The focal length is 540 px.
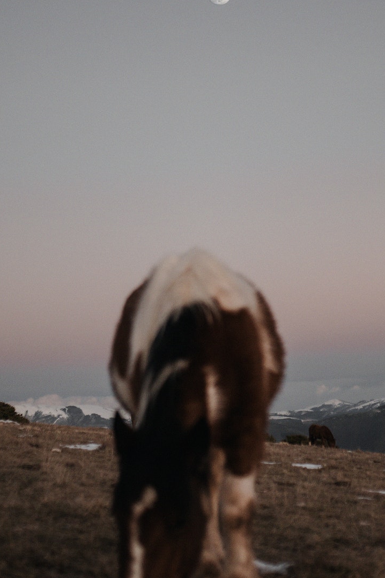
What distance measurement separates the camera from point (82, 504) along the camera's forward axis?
24.4ft

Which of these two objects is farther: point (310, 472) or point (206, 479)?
point (310, 472)

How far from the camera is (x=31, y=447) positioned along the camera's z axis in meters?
13.6

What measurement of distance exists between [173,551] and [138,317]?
184cm

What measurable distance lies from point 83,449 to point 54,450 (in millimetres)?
1121

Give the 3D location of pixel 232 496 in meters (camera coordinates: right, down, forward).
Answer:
(0.33, 1.62, 4.46)

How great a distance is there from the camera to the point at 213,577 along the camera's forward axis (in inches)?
184

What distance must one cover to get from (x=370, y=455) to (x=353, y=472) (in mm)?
6409

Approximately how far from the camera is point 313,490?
10.1 m

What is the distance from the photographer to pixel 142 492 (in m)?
3.35

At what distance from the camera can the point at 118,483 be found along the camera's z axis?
341cm

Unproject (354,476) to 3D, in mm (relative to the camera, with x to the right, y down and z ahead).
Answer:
(3698, 4245, 12770)

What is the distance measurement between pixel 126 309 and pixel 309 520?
12.9ft

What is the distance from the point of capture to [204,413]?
3842 mm

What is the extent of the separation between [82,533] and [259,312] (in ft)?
10.8

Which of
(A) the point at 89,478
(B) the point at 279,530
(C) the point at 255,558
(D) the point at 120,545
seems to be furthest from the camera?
(A) the point at 89,478

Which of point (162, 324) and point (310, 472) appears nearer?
point (162, 324)

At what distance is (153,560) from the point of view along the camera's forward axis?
133 inches

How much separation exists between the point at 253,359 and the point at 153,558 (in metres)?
1.49

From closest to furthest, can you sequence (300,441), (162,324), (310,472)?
(162,324), (310,472), (300,441)

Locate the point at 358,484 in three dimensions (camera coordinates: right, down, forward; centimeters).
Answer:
(340, 396, 1145)

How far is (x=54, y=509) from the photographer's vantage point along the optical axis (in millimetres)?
7245

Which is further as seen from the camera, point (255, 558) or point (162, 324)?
point (255, 558)
